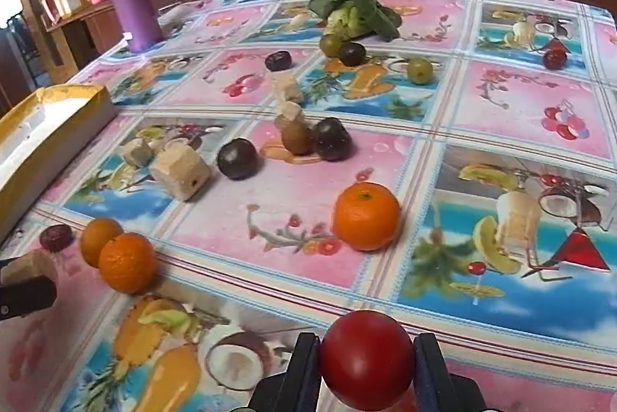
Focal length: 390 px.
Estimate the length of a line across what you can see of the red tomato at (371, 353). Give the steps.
True size ≈ 3.0 cm
Opposite edges: (346, 405), (390, 317)
Size in pixels = sqrt((390 - 346)^2 + (405 - 317)^2) = 98 px
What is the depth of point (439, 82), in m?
0.317
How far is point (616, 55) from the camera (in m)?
0.342
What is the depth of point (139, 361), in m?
0.172
